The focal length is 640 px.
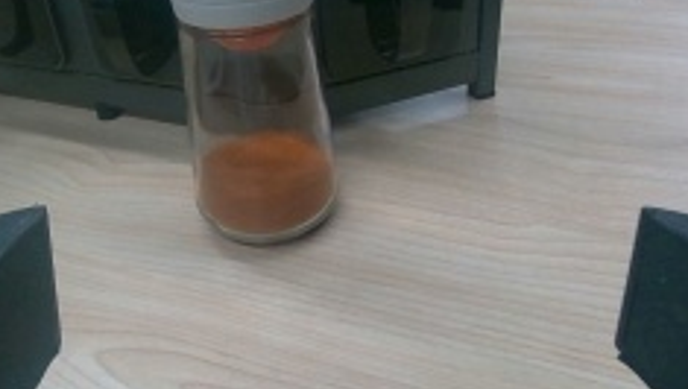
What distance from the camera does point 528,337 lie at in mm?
255

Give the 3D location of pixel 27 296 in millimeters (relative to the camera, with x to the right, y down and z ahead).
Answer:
(-42, 14, 81)

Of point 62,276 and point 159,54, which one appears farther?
point 159,54

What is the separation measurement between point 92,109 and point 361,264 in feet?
0.812

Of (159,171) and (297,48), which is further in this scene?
(159,171)

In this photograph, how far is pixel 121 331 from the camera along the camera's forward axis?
0.260 m

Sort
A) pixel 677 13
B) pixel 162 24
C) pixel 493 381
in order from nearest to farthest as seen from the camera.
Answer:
1. pixel 493 381
2. pixel 162 24
3. pixel 677 13

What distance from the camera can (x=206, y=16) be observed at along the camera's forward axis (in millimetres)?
243

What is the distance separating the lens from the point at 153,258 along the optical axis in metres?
0.299

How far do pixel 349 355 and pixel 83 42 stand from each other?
0.899 feet

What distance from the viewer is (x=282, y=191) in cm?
28.3

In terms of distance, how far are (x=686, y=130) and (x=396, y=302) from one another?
219 millimetres

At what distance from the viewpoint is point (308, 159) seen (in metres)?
0.283

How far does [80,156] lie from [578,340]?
29.5 centimetres

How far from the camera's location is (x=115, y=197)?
1.124ft

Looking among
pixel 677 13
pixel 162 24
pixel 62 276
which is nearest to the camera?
pixel 62 276

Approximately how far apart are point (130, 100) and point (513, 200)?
0.248 meters

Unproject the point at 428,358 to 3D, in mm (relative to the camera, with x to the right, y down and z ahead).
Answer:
(32, 62, 247)

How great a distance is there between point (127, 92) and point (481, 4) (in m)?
0.226

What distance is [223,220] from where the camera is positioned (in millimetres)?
296

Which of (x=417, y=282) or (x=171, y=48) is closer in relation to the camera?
(x=417, y=282)

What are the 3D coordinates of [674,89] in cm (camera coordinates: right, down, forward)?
(20.6, -6.6, 42.1)

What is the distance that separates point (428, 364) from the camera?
0.245 meters
